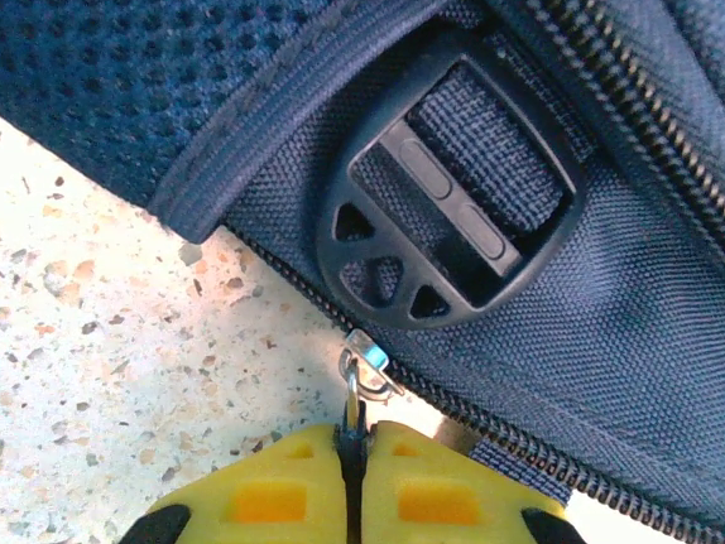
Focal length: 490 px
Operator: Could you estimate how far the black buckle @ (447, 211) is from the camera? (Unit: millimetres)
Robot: The estimated depth of the black buckle @ (447, 211) from the camera is 67 millimetres.
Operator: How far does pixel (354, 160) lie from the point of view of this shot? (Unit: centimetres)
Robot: Looking through the camera, pixel (354, 160) is about 6.5 centimetres away.
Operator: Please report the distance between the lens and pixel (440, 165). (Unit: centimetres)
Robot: The camera is separated from pixel (440, 165) by 6.5 centimetres.
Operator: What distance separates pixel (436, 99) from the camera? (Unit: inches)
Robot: Pixel (436, 99) lies at roughly 2.5 inches from the camera.
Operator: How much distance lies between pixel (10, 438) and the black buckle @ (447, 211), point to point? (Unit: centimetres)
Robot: From pixel (10, 438) to the black buckle @ (447, 211) it is 8.4 centimetres.
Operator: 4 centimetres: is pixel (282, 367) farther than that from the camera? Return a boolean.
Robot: True
